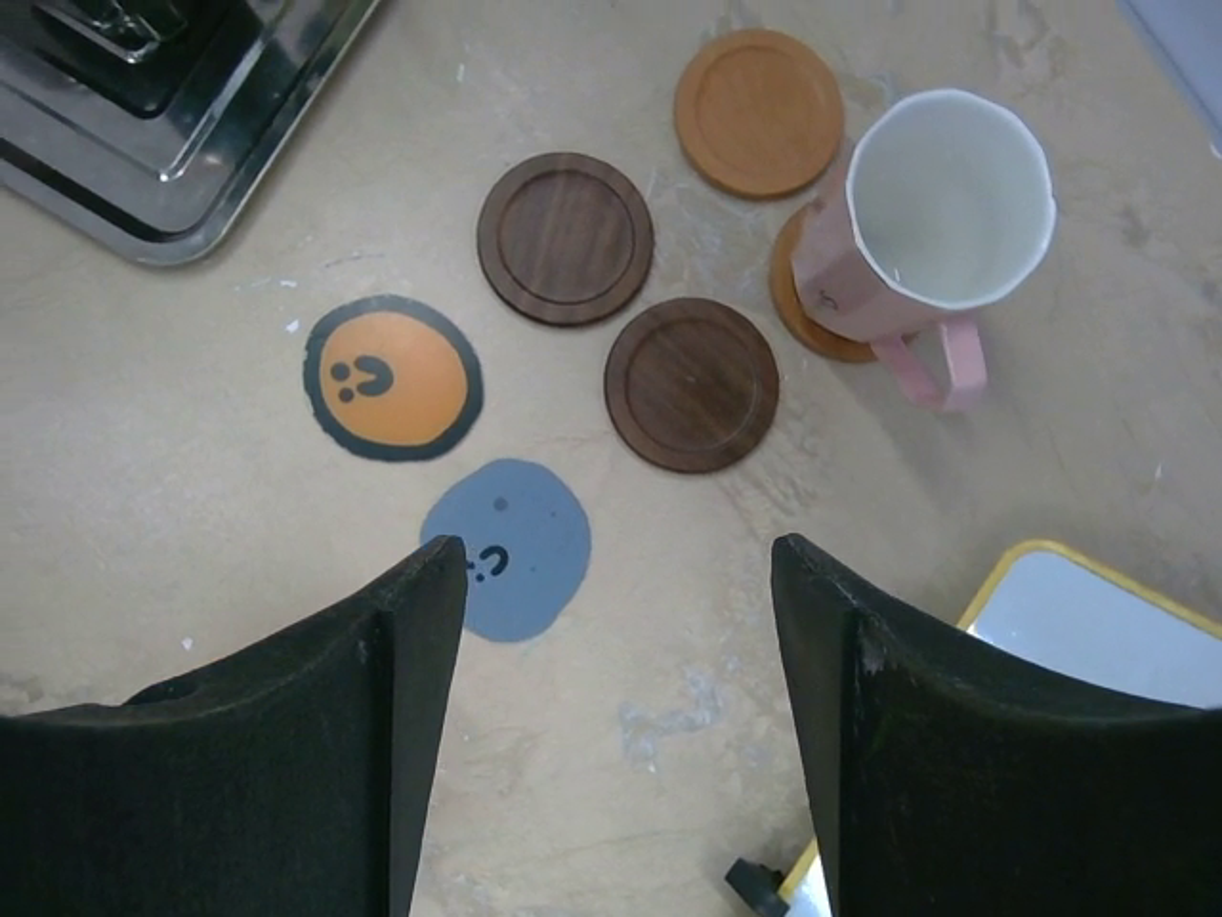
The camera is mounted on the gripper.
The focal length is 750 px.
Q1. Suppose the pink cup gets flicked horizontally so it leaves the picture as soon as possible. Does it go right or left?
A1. right

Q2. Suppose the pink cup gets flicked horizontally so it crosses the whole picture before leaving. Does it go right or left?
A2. left

